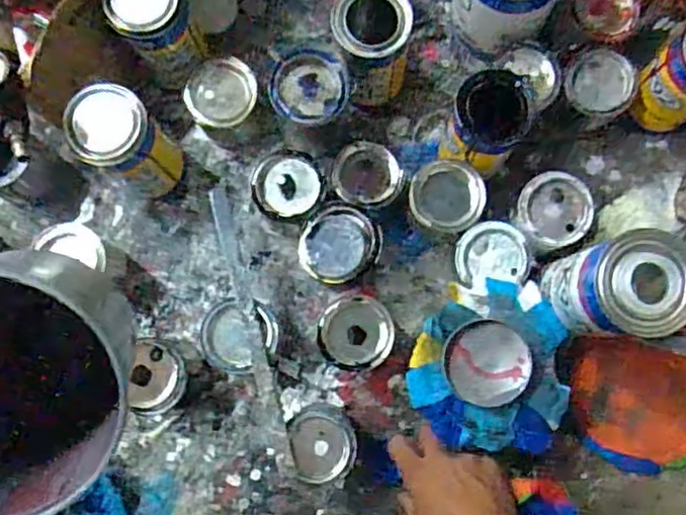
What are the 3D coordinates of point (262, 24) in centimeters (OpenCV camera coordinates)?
(-8.7, -25.2, 72.4)

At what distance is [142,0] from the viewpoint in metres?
0.603

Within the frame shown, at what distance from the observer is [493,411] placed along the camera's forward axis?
21.96 inches

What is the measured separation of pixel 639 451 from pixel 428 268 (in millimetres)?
290

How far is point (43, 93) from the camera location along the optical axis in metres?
0.665

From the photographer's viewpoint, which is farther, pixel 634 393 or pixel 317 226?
pixel 634 393

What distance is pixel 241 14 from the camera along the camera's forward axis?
720 mm

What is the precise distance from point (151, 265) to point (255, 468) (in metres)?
0.241

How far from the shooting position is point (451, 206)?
2.337 ft

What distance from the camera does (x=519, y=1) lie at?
62.9 centimetres

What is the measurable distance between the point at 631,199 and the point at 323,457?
432 millimetres

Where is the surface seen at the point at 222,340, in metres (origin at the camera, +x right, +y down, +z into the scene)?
(-0.116, 0.080, 0.624)

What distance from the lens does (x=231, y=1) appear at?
71.5cm

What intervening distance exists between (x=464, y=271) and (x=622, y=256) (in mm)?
163

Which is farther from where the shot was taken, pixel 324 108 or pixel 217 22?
pixel 217 22

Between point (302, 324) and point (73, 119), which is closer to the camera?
point (73, 119)

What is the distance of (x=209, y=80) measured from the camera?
66.1 centimetres

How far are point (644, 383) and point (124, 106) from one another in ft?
1.877

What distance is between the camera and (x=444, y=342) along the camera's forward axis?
0.571 meters

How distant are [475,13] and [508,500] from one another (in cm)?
47.0

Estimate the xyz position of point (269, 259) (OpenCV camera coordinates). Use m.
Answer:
(-0.078, 0.003, 0.696)
